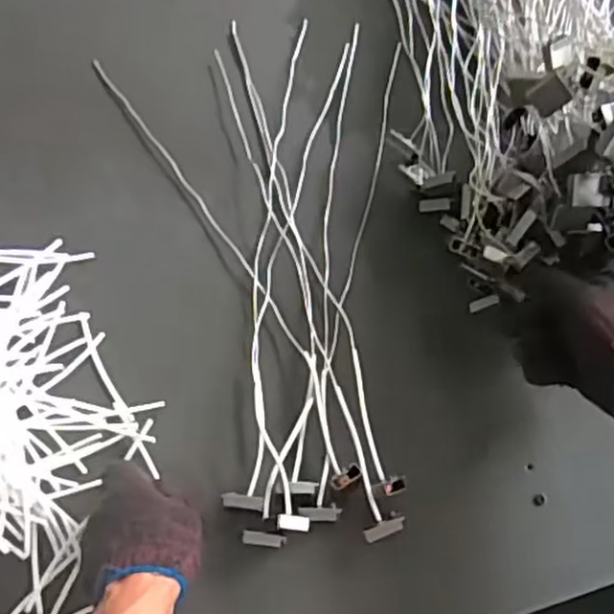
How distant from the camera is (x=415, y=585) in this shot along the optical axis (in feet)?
1.905

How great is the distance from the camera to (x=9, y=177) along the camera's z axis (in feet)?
2.696

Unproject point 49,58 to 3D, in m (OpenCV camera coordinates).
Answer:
(-0.270, -0.260, 0.873)

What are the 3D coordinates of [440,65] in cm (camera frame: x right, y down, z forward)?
(13.6, -23.7, 74.5)

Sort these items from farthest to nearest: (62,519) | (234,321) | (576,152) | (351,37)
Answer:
1. (351,37)
2. (234,321)
3. (62,519)
4. (576,152)

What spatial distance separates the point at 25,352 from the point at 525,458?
46.5 cm

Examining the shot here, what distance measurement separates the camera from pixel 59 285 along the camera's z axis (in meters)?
0.742

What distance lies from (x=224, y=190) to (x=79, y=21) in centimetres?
28.4

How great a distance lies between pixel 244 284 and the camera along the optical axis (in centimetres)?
71.5

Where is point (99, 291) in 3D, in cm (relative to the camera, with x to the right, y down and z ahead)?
(-19.5, -1.0, 73.6)

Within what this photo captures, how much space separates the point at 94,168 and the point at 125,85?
0.339 ft

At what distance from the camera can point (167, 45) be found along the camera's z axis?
34.18 inches

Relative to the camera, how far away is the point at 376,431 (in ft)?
2.030

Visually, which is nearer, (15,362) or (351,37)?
(15,362)

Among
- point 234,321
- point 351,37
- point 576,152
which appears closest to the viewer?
point 576,152

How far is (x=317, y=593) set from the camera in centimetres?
58.5

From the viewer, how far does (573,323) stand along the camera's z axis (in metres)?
0.535

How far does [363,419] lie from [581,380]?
19.0 cm

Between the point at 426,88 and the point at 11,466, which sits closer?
the point at 11,466

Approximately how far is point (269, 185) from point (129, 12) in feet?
0.941

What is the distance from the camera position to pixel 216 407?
66.9 cm

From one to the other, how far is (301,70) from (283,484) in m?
0.464
